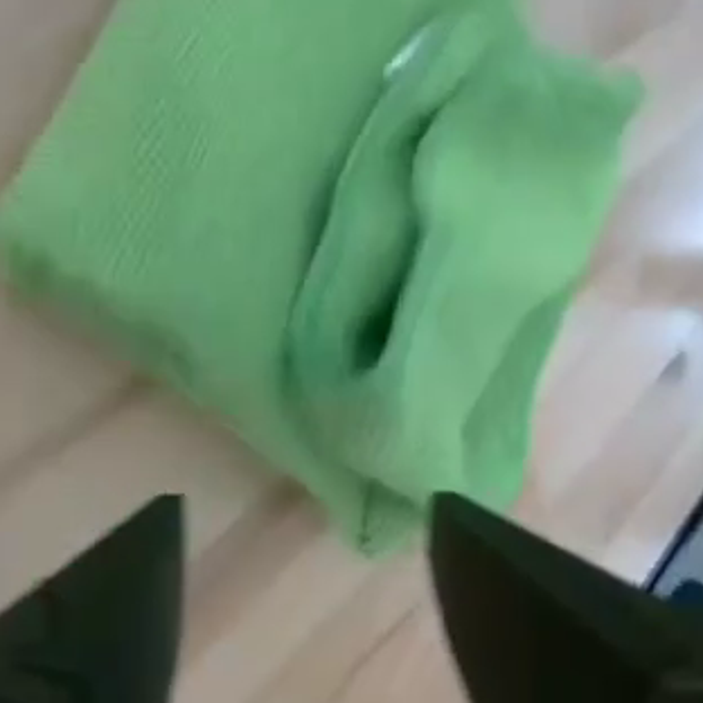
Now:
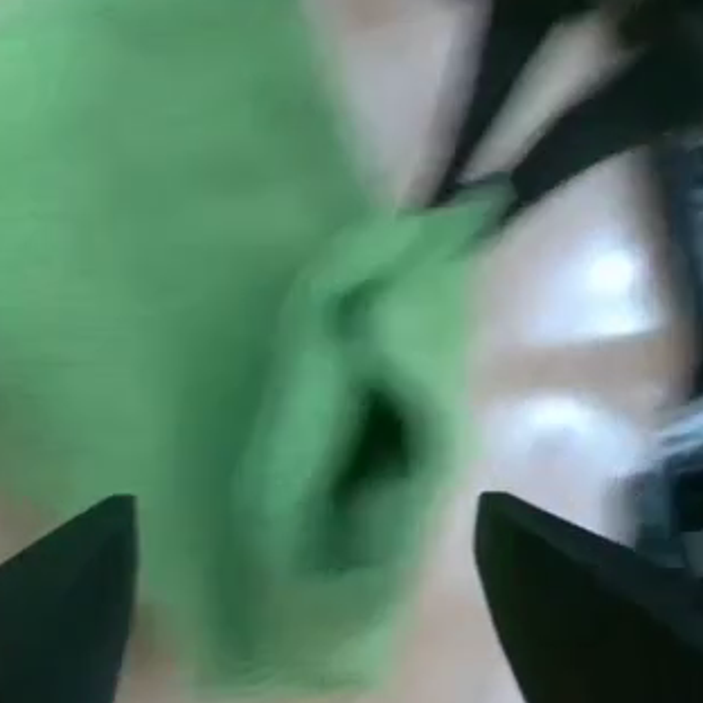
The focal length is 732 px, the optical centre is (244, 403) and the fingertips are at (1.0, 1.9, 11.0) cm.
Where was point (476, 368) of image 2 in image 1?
[616, 270]
